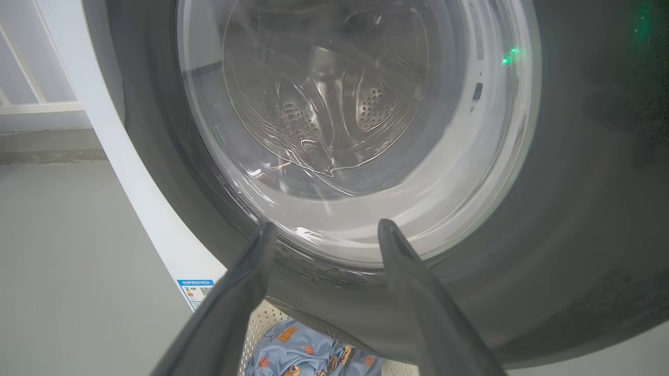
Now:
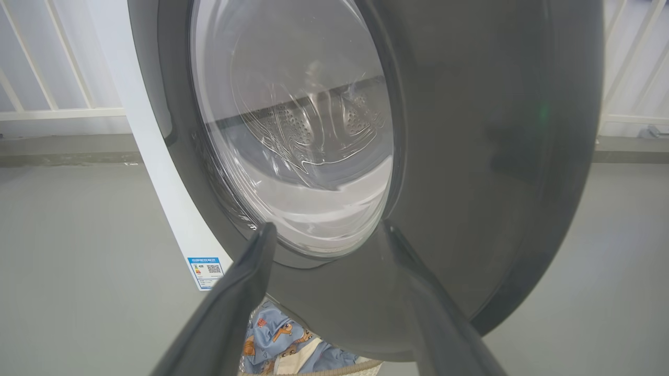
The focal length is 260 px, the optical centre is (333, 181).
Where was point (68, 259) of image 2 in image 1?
[52, 271]
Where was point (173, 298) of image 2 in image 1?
[163, 321]
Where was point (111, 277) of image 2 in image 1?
[97, 293]
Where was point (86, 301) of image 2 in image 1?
[68, 322]
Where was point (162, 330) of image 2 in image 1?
[150, 361]
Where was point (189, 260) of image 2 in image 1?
[179, 282]
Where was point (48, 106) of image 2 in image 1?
[35, 99]
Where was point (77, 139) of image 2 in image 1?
[68, 135]
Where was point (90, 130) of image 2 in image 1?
[82, 125]
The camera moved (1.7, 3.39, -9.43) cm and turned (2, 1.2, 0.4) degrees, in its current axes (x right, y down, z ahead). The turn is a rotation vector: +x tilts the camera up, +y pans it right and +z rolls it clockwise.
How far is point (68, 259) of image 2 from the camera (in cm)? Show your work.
Match in image 1: (52, 271)
Lens distortion: too large to triangulate
Depth ≈ 67.9 cm
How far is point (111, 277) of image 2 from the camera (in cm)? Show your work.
Match in image 1: (97, 293)
Lens distortion: too large to triangulate
Depth ≈ 64.1 cm
